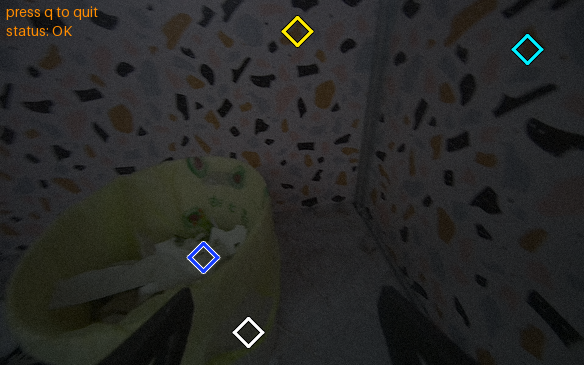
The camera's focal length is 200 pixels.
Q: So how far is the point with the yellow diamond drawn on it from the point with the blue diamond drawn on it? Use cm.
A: Roughly 45 centimeters.
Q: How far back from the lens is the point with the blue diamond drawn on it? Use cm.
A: I'd say 29 centimeters.
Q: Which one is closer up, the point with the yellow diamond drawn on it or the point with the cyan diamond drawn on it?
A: The point with the cyan diamond drawn on it is the nearer one.
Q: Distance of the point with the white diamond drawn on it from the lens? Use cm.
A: The depth is 22 centimeters.
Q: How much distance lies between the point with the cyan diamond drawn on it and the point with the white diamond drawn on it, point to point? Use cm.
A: Close to 45 centimeters.
